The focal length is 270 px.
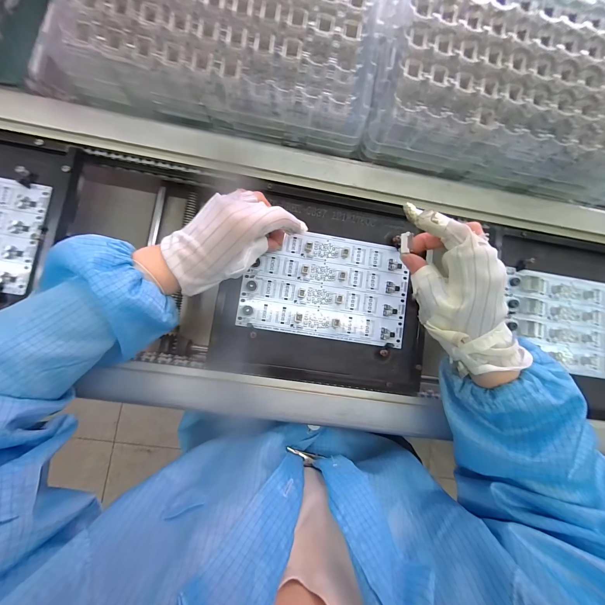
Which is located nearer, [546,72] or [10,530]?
[10,530]

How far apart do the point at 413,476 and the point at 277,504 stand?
0.168 metres

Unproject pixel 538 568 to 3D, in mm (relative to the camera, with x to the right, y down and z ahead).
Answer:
(176, 199, 200)

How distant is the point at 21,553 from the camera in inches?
6.34

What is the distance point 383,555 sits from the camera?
0.194m

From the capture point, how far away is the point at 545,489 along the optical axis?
0.253m

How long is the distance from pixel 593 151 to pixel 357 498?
0.454m

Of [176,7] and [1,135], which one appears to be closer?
[176,7]

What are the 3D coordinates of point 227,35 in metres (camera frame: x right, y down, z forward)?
(-0.080, -0.283, 0.284)

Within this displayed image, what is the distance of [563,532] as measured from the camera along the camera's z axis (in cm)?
23.1

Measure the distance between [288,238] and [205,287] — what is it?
0.407 ft

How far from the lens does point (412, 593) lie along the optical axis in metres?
0.175

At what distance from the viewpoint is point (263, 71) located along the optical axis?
0.290m

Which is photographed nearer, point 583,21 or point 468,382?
point 468,382

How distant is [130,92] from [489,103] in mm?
412

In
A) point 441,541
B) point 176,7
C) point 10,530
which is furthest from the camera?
point 176,7

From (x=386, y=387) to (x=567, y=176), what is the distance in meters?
0.343

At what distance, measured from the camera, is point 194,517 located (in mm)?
207

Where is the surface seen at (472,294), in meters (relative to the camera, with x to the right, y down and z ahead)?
(0.141, -0.007, 0.222)

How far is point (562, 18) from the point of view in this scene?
1.032 feet

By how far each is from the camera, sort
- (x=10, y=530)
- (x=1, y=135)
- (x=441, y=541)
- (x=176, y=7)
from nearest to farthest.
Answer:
1. (x=10, y=530)
2. (x=441, y=541)
3. (x=176, y=7)
4. (x=1, y=135)

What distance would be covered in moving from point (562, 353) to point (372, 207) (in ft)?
1.067

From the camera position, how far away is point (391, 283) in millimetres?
347
